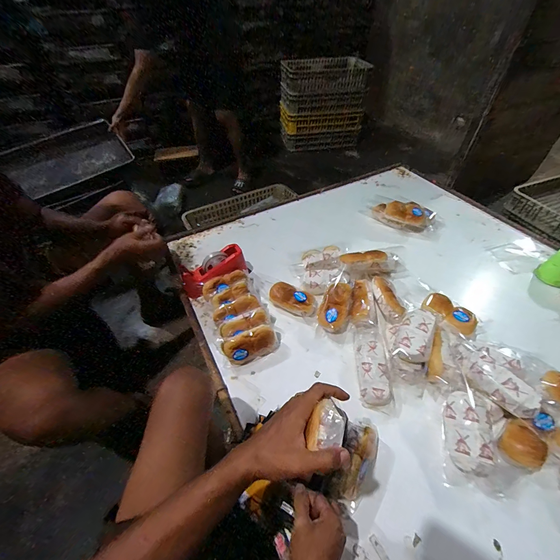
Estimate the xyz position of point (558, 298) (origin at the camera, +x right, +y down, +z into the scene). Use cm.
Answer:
(81.0, 5.5, 80.3)

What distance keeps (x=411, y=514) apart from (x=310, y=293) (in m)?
0.52

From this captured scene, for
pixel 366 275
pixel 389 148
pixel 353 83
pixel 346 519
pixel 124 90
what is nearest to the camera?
pixel 346 519

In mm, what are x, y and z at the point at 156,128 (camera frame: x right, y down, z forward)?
(-692, -846, 1545)

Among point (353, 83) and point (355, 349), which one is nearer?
point (355, 349)

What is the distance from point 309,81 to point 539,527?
7.649 feet

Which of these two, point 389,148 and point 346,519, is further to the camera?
point 389,148

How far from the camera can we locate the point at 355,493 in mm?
502

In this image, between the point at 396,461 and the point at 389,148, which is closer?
the point at 396,461

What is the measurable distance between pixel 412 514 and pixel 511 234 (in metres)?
1.00

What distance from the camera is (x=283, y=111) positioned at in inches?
81.46

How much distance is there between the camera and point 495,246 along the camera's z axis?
971mm

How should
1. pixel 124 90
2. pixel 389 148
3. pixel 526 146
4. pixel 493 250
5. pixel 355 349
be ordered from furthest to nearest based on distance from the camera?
pixel 389 148, pixel 526 146, pixel 124 90, pixel 493 250, pixel 355 349

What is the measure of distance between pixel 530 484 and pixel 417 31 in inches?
93.54

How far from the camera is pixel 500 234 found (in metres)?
1.01

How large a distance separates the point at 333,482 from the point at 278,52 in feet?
8.27

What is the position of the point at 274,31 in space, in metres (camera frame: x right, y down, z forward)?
(-0.035, -1.724, 1.915)

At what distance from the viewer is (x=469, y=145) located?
51.34 inches

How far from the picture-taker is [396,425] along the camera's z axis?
0.60 metres

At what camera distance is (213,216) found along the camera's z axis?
1.43 m

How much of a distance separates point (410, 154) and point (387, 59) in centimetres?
68.8

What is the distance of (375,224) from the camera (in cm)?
107.7

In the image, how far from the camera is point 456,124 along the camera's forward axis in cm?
198.8
